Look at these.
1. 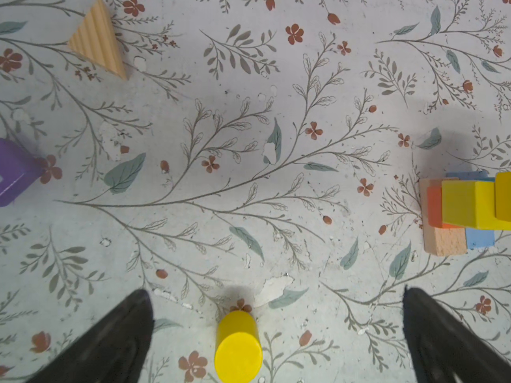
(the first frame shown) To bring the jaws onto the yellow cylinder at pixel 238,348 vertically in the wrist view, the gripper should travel 0.09m down.
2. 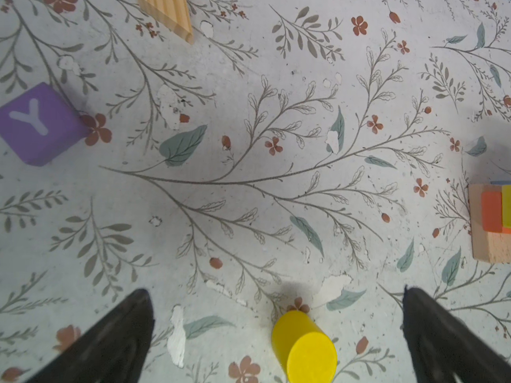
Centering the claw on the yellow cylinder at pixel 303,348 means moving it 0.01m right and 0.07m down.
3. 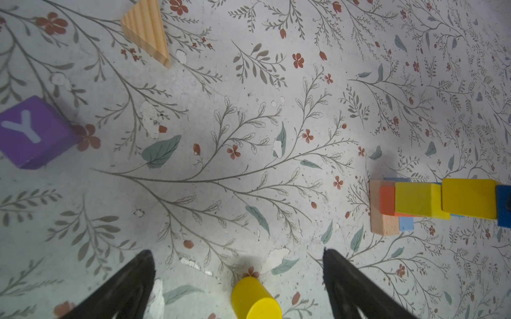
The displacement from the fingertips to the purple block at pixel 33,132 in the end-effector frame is 0.12m left, 0.05m up and 0.04m forward.
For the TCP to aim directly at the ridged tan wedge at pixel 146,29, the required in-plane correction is 0.07m left and 0.11m up.
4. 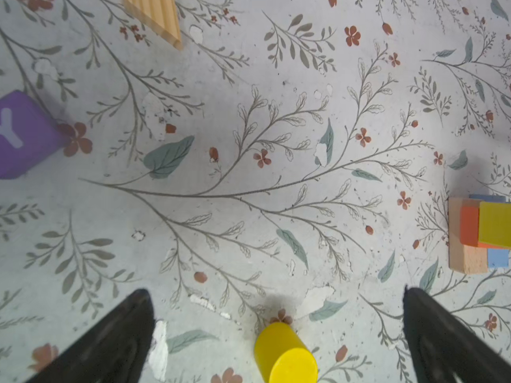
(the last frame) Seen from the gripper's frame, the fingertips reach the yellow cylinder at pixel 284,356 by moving 0.00m right, 0.07m down and 0.02m forward.
